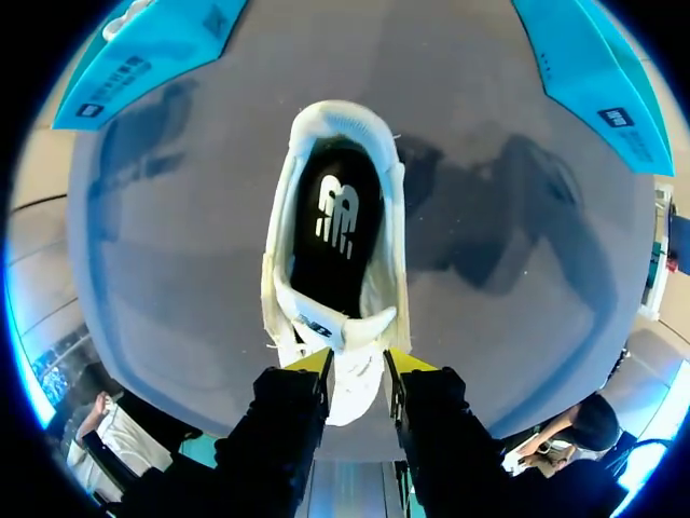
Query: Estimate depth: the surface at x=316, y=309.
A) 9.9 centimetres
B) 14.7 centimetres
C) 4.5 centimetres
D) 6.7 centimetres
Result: A)
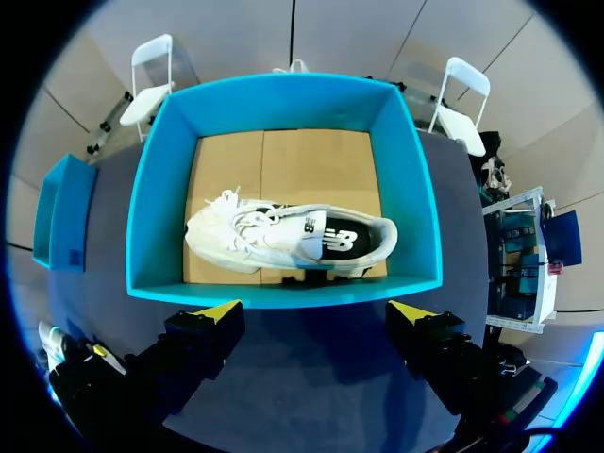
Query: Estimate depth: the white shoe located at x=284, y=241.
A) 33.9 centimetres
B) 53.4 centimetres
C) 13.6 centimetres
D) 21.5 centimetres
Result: D)
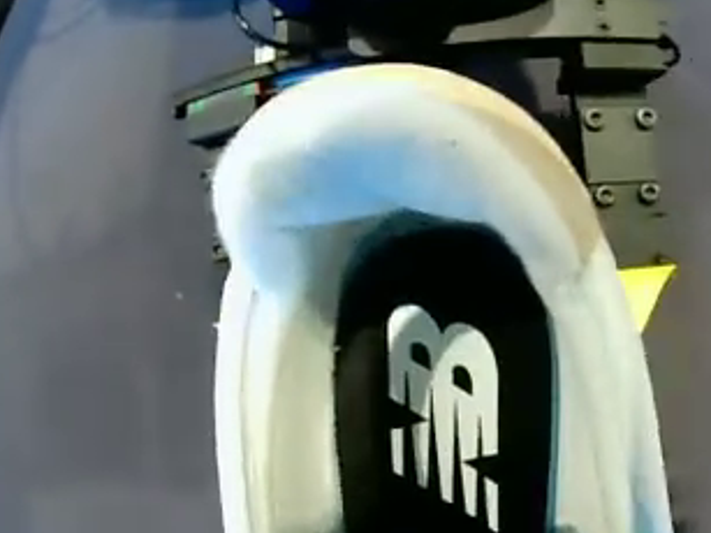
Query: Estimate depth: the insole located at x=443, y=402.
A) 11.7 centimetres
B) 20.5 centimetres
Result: A)
